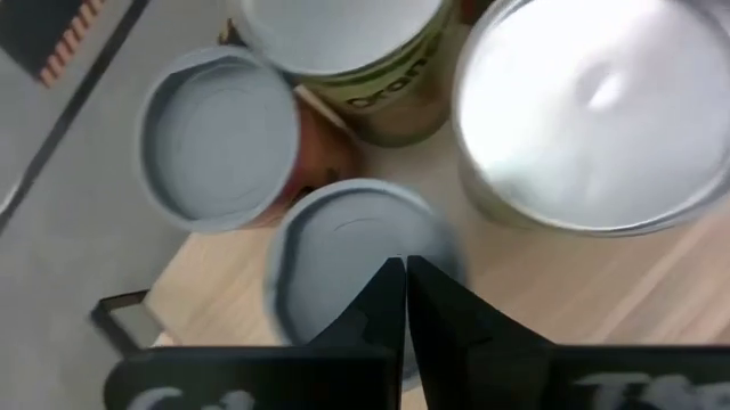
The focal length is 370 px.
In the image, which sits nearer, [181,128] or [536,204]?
[536,204]

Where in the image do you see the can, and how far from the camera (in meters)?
(343,244), 0.114 meters

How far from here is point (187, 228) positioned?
0.125 meters

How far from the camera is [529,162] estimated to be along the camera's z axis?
3.44 inches

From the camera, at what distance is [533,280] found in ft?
0.568

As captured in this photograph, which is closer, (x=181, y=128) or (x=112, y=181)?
(x=181, y=128)

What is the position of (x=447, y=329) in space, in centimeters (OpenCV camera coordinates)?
(1.4, 2.2, 6.6)

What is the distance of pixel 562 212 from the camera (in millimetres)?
86

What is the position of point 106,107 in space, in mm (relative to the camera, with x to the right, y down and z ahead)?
(-1046, -404, 1458)

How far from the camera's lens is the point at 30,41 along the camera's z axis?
1.565 m

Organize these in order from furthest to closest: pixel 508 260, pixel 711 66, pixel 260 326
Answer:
1. pixel 260 326
2. pixel 508 260
3. pixel 711 66

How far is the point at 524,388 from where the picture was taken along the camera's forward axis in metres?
0.041

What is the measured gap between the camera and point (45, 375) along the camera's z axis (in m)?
1.453

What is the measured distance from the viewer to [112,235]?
141.1cm

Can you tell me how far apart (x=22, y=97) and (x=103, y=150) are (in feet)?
1.687

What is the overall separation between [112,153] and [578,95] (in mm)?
1732

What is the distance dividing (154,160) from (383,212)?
8.9 cm

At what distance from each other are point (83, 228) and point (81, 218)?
0.143ft
